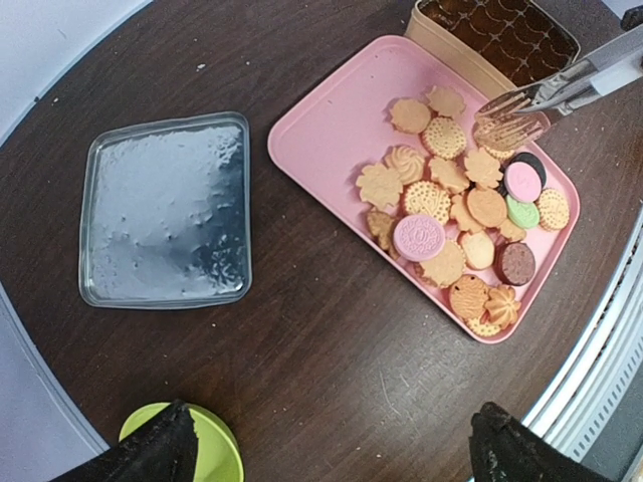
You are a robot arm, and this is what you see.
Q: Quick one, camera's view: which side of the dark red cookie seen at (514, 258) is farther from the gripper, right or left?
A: Right.
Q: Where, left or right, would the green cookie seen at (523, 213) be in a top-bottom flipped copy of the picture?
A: Right.
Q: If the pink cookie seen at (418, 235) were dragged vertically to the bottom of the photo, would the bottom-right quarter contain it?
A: Yes.
